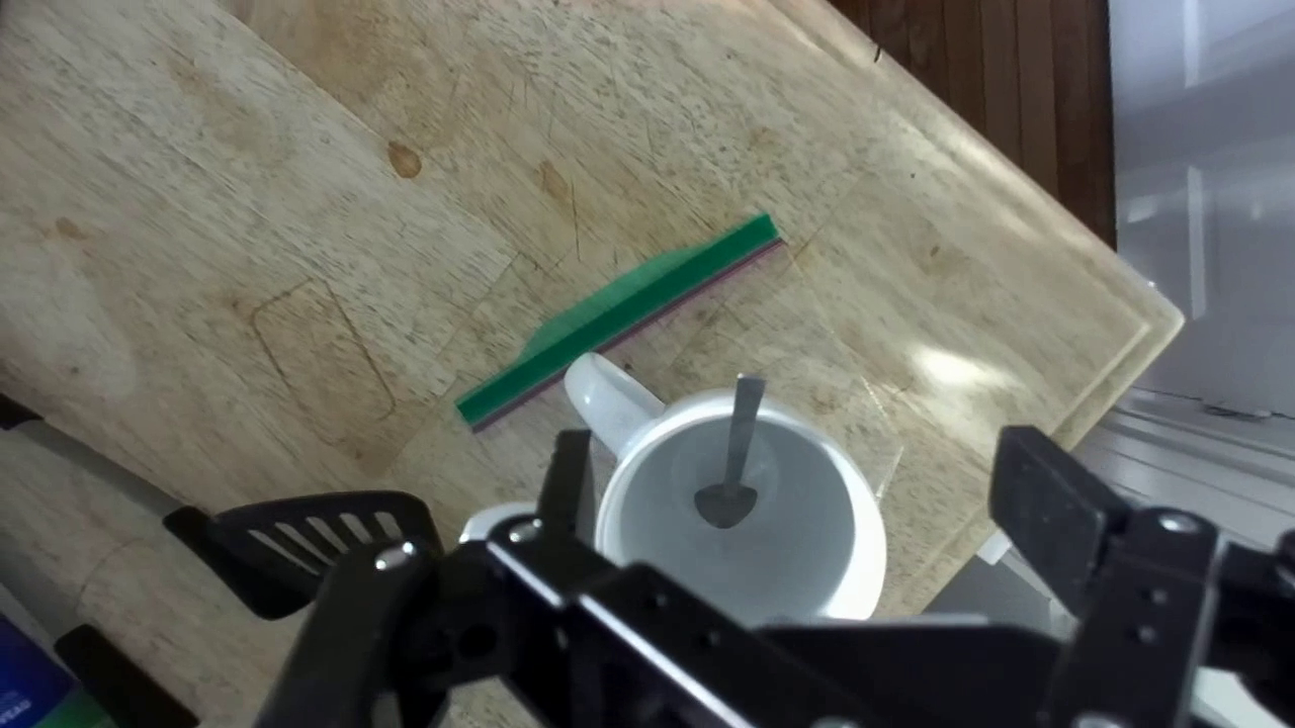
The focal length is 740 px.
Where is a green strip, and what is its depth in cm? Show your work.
Pixel: (640, 294)
Opposite edges: (457, 407), (767, 215)
Apparent size = sqrt((767 - 457)^2 + (407 - 215)^2) = 365 px
Physical size: about 16.6 cm
Depth = focal length * physical size / apparent size = 740 * 16.6 / 365 = 33.7 cm
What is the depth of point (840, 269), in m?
0.332
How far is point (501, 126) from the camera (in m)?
0.330
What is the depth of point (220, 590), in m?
0.356
